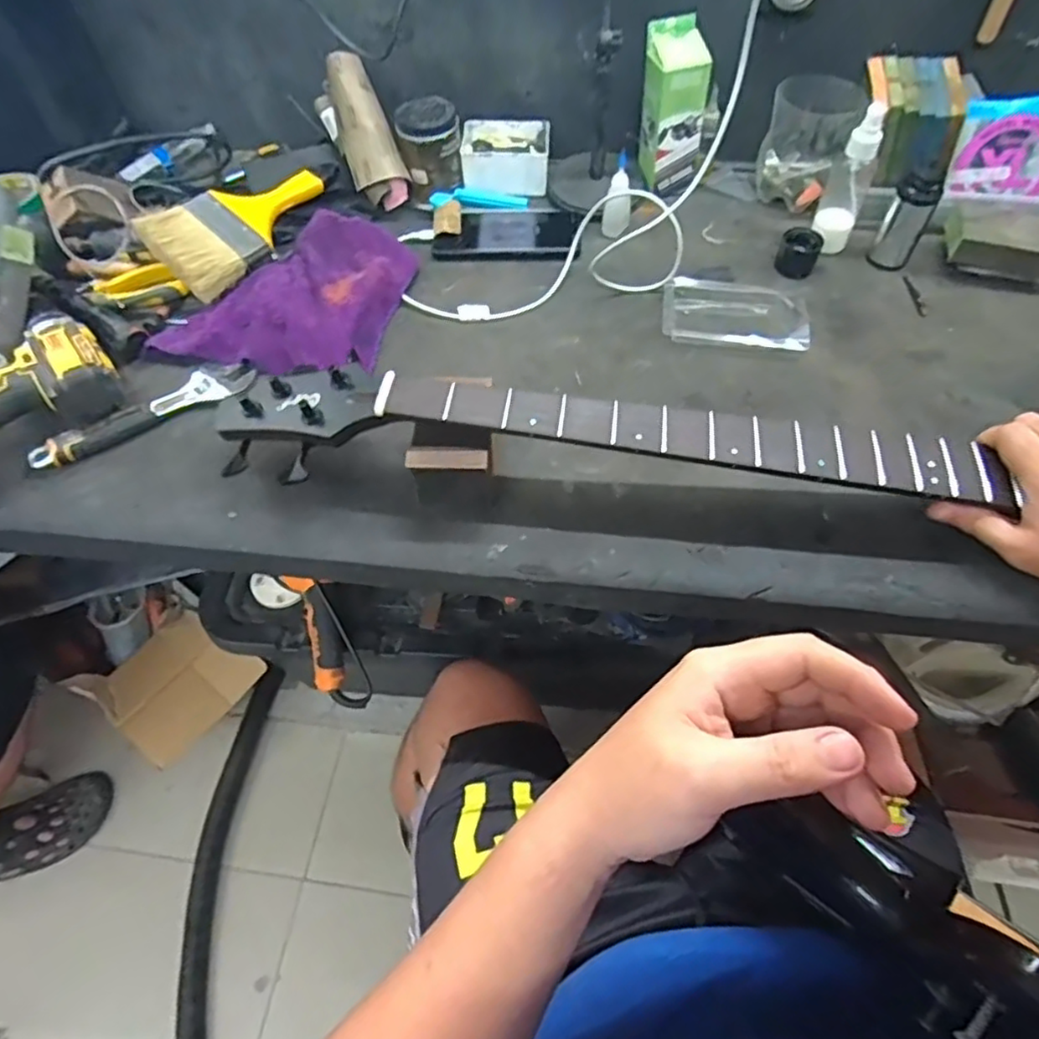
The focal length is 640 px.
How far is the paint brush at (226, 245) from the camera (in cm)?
69.0
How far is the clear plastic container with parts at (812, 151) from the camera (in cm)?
70.5
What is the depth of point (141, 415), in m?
0.590
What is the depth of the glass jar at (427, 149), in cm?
74.2
